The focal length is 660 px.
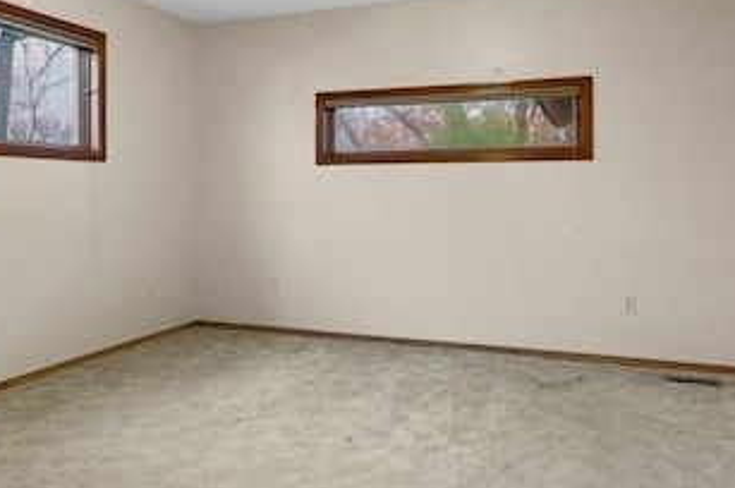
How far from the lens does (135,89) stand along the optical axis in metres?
4.72

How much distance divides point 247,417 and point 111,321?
1.78m

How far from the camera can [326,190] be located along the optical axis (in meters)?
5.12

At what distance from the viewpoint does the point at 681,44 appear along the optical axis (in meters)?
4.29

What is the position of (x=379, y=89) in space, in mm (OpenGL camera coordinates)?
(67, 1168, -4930)

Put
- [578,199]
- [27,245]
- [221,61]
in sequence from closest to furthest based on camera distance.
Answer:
[27,245]
[578,199]
[221,61]

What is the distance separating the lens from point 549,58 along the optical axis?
179 inches

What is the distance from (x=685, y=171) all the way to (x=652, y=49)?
0.81 metres

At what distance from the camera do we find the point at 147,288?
4.95 m

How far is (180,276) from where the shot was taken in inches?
210

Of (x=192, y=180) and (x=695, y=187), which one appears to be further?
(x=192, y=180)

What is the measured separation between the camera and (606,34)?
4.43 metres

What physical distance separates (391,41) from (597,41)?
1.42m

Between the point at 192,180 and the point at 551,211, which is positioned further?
the point at 192,180

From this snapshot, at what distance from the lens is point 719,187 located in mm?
4274

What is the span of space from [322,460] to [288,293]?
2.57 metres

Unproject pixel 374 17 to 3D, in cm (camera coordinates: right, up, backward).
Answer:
(3, 172, -493)

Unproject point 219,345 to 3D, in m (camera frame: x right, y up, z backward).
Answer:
(-1.12, -0.74, -4.84)

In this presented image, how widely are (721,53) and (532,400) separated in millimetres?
2451

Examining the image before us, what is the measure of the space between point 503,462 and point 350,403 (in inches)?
39.4

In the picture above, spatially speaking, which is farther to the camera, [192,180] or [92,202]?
[192,180]

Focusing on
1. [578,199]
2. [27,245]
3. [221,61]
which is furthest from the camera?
[221,61]

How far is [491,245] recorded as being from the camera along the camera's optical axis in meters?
4.72
